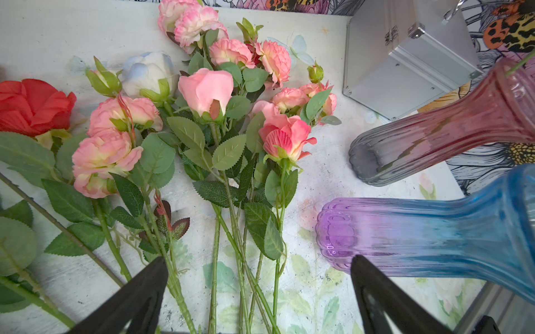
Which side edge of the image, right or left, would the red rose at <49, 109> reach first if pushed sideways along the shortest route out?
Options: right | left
left
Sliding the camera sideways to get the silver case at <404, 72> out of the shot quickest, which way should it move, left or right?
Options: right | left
left
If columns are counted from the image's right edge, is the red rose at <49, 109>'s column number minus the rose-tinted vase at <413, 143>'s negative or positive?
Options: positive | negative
positive
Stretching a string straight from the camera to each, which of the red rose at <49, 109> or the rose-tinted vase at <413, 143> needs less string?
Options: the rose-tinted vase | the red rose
the red rose
